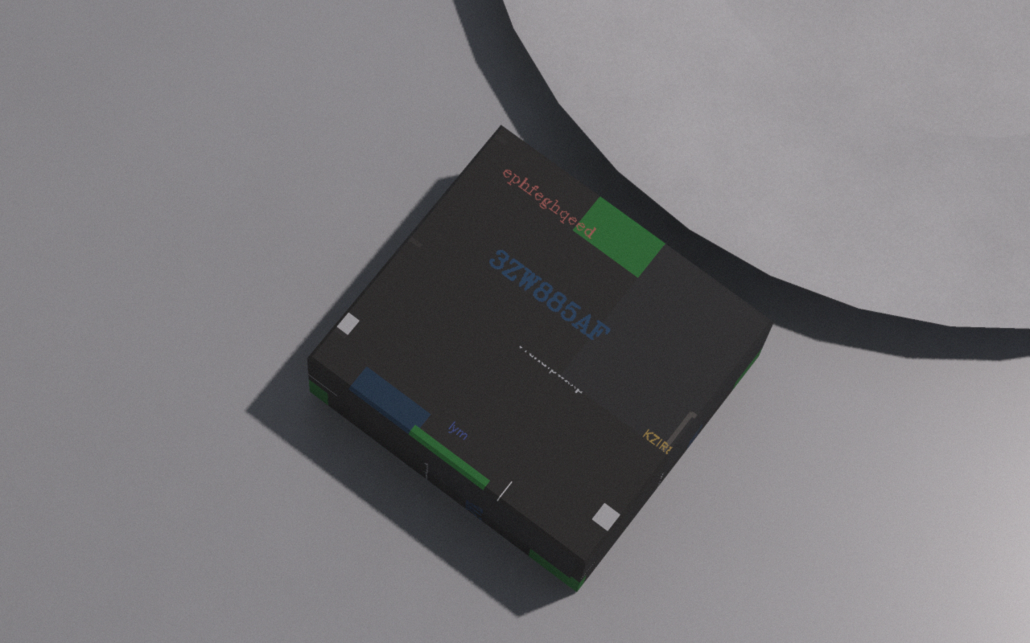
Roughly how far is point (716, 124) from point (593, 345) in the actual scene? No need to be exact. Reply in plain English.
The distance of point (716, 124) from point (593, 345) is about 0.07 meters.

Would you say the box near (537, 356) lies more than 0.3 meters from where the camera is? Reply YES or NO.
YES

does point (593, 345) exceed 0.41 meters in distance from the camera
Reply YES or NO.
YES

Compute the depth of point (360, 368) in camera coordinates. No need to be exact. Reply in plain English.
The scene depth at point (360, 368) is 0.61 meters.

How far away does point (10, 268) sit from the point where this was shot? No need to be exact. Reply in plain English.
The distance from the camera to point (10, 268) is 0.65 meters.

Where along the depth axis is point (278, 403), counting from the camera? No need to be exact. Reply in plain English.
Measured from the camera, point (278, 403) is 0.64 meters away.

